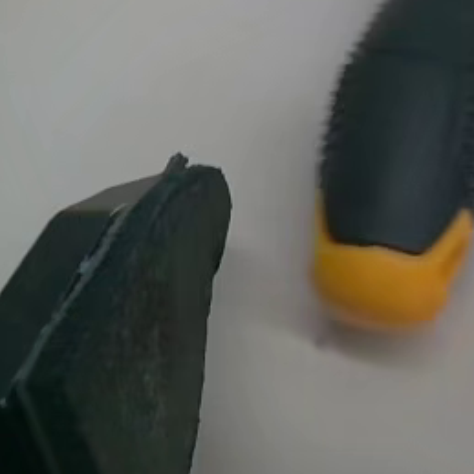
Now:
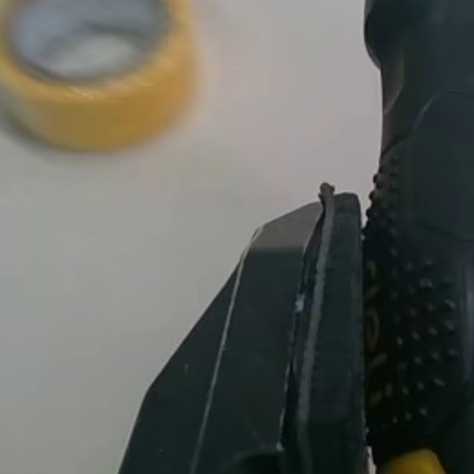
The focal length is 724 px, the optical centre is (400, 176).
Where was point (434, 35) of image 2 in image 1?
moved
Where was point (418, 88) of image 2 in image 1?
on the gripper
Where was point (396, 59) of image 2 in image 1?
on the gripper
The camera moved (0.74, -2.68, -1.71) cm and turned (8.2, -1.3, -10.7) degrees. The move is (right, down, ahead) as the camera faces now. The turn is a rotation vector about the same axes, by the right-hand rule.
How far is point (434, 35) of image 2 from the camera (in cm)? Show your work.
In image 1: it moved, so can't triangulate
Depth ≈ 10.3 cm
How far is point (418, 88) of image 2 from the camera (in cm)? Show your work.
In image 1: it moves with the camera, so can't triangulate
Depth ≈ 9.8 cm
